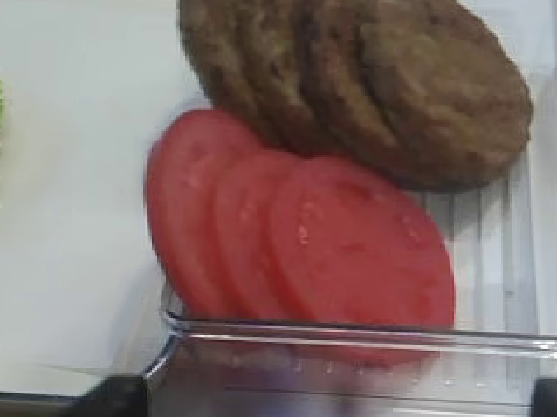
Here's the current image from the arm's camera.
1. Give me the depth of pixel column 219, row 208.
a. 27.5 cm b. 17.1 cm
a
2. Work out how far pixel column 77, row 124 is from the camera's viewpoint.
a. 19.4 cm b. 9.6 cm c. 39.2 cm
c
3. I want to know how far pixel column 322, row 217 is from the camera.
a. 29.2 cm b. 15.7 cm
a
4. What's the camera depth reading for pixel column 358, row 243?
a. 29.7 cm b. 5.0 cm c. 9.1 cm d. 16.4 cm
a
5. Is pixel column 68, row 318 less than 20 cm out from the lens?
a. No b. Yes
a
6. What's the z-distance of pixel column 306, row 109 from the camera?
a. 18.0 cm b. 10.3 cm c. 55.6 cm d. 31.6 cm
d
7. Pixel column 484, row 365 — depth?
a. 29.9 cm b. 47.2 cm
a
